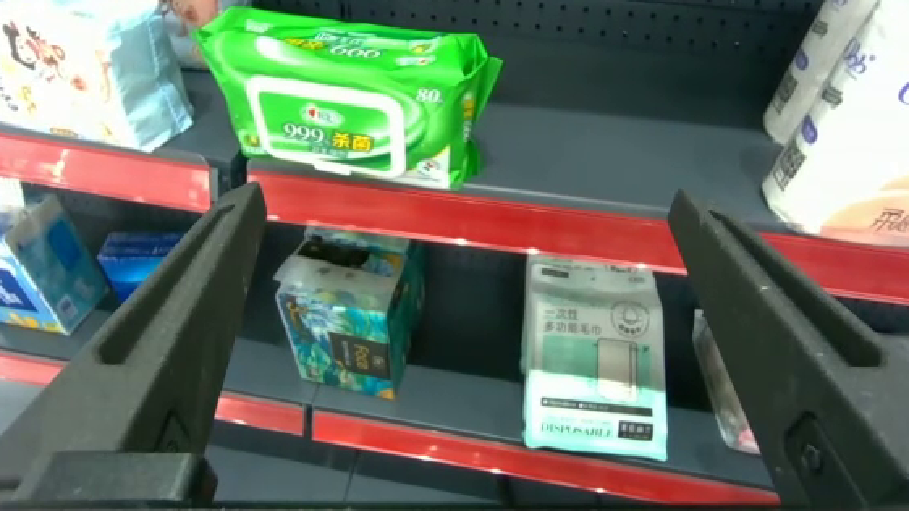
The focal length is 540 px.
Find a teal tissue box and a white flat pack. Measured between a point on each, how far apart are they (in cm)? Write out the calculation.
Teal tissue box: pixel (343, 317), depth ~ 67.5 cm
White flat pack: pixel (594, 354), depth ~ 69.0 cm
Gap across the image ~ 32.6 cm
Depth gap = 69.0 - 67.5 = 1.5 cm
Straight-line distance = sqrt(gap across the image**2 + depth gap**2) = sqrt(32.6**2 + 1.5**2) = 32.6 cm
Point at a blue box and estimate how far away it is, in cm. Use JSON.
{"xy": [12, 261], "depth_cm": 64.6}
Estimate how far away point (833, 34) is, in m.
0.39
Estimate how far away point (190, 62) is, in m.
0.52
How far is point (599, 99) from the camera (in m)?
0.51
